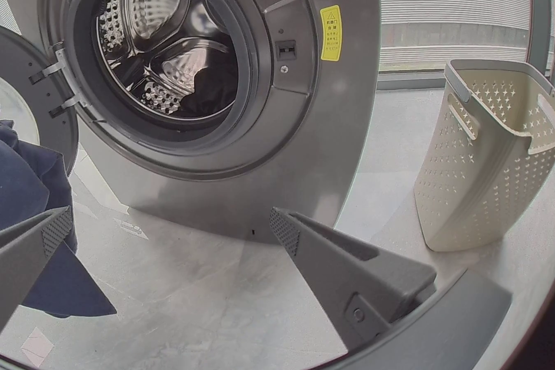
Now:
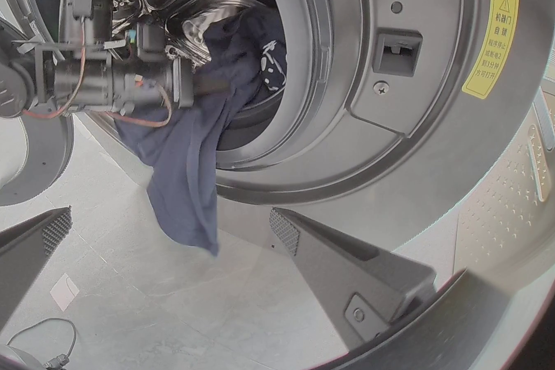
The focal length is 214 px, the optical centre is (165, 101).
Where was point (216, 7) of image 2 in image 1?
[189, 50]
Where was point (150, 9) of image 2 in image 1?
[136, 52]
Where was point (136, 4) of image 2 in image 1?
[125, 47]
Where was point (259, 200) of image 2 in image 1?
[233, 174]
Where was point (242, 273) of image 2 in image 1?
[231, 266]
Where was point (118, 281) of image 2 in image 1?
[114, 294]
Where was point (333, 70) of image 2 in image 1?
[259, 63]
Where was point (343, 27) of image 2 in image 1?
[260, 43]
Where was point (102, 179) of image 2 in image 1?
[88, 206]
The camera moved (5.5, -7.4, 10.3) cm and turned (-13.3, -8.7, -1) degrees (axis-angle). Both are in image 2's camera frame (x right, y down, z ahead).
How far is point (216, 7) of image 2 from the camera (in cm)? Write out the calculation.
Match in image 1: (189, 50)
Lens distortion: too large to triangulate
Estimated depth: about 40.1 cm
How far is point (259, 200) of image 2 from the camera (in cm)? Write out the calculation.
Match in image 1: (233, 174)
Lens distortion: too large to triangulate
Estimated depth: about 23.1 cm
